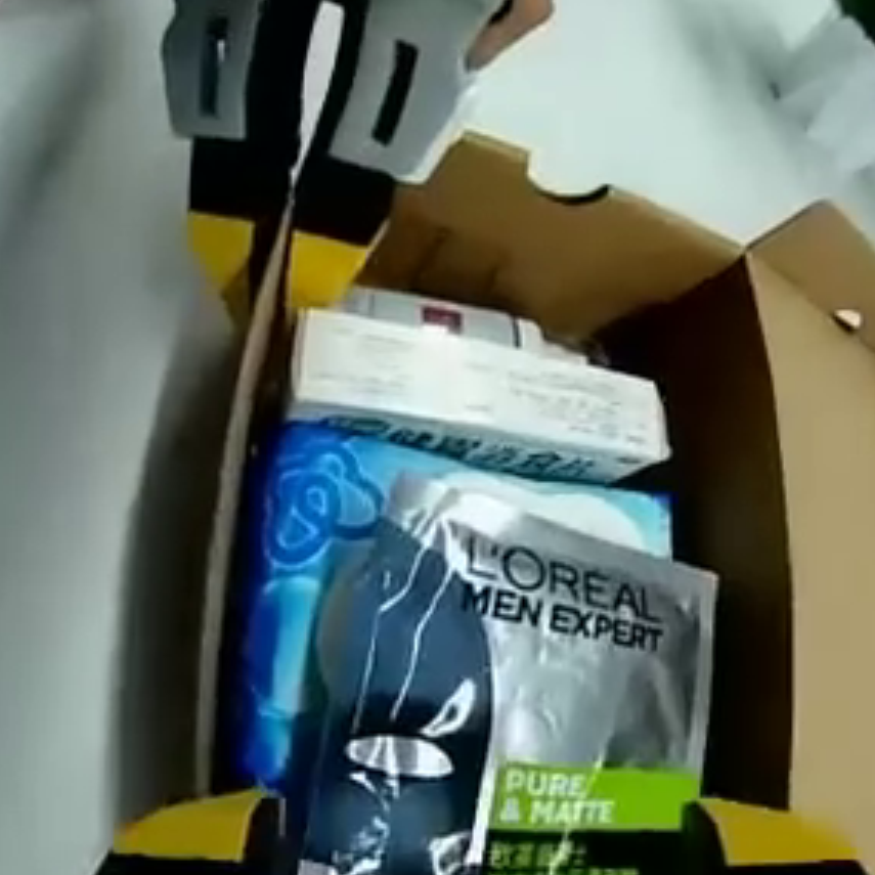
I need the width of the box at (501, 409). (Unit: m) A rough figure will do. Digits only.
0.04
what's the real distance the box at (501, 409) to the EDI pack at (492, 793)
(Unit: m) A rough figure will do. Digits only.
0.11
